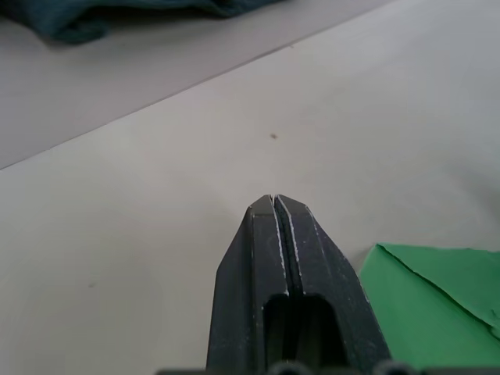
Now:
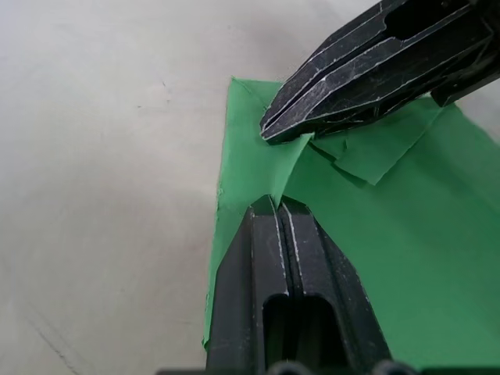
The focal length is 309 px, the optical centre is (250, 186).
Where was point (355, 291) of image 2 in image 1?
on the gripper
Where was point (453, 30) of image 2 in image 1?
out of view
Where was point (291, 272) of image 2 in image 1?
on the gripper
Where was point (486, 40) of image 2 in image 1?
out of view
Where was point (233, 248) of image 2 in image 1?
on the gripper
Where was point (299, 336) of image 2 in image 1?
on the gripper
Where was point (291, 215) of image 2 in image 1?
on the gripper
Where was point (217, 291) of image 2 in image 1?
on the gripper
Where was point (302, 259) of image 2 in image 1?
on the gripper
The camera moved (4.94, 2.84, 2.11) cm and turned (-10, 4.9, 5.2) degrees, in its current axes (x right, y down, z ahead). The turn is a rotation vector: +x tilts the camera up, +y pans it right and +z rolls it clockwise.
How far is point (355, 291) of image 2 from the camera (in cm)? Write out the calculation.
Same point in image 1: it moves with the camera, so can't triangulate
Estimated depth ≈ 6.2 cm
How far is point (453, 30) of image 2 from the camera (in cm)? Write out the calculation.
Same point in image 1: out of view, so can't triangulate
Estimated depth ≈ 8.7 cm
